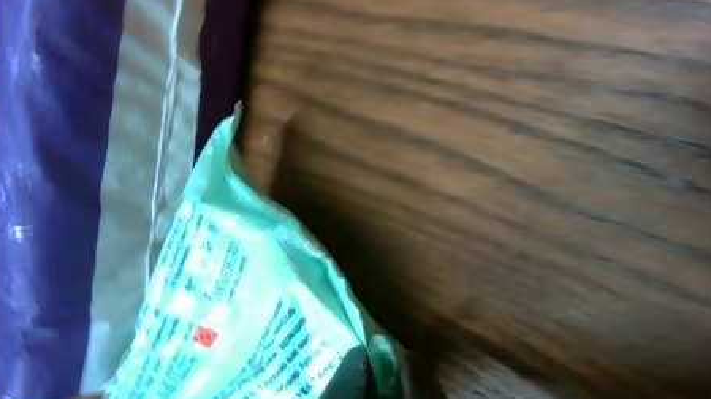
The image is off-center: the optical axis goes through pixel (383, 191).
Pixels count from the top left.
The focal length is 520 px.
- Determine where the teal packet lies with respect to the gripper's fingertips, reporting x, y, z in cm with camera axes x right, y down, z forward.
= (-2.7, -0.7, 1.2)
